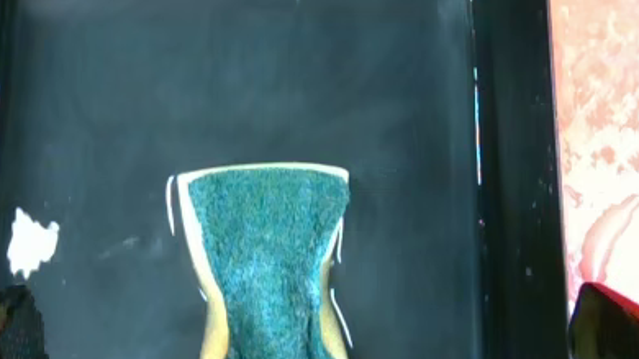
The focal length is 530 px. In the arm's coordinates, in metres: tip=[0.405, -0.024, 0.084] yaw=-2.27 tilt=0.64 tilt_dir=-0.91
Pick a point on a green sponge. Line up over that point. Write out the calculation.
Green sponge: at (269, 289)
Going straight down, the gripper lands at: (270, 275)
Offset right in the picture ~ 0.000 m
Offset up in the picture ~ -0.004 m
Picture right, in the arm's axes = (cos(yaw), sin(yaw)) = (cos(-2.27), sin(-2.27)) = (-0.644, -0.765)
Picture up, in the arm's axes = (-sin(yaw), cos(yaw)) = (0.765, -0.644)
Move = offset right * picture right + offset up * picture up = 0.000 * (-0.644, -0.765) + (-0.004) * (0.765, -0.644) = (-0.003, 0.003) m
Goal = tip + move = (0.405, -0.024) + (-0.003, 0.003) = (0.402, -0.021) m
Length of the move = sqrt((-0.003)**2 + 0.003**2) = 0.004 m
Already lined up (within 0.02 m)? 0.004 < 0.02, so yes
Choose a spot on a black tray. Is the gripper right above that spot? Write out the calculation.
Black tray: at (241, 27)
Going straight down, the gripper lands at: (270, 275)
Offset right in the picture ~ -0.010 m
Offset up in the picture ~ 0.086 m
Picture right, in the arm's axes = (cos(yaw), sin(yaw)) = (cos(-2.27), sin(-2.27)) = (-0.644, -0.765)
Picture up, in the arm's axes = (-sin(yaw), cos(yaw)) = (0.765, -0.644)
Move = offset right * picture right + offset up * picture up = -0.010 * (-0.644, -0.765) + 0.086 * (0.765, -0.644) = (0.072, -0.048) m
Goal = tip + move = (0.405, -0.024) + (0.072, -0.048) = (0.477, -0.072) m
Length of the move = sqrt(0.072**2 + (-0.048)**2) = 0.087 m
Lined up (within 0.02 m)? 0.087 >= 0.02, so no
